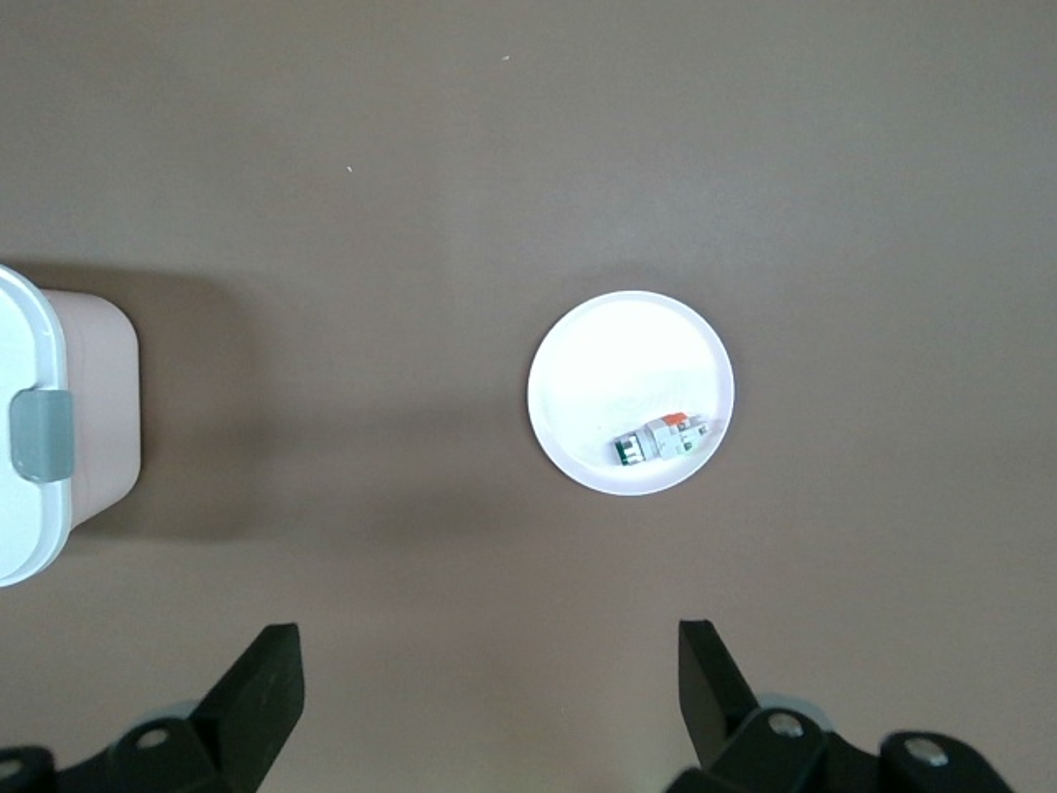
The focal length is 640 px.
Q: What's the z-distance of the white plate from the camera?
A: 582 millimetres.
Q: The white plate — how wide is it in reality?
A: Somewhere near 184 millimetres.
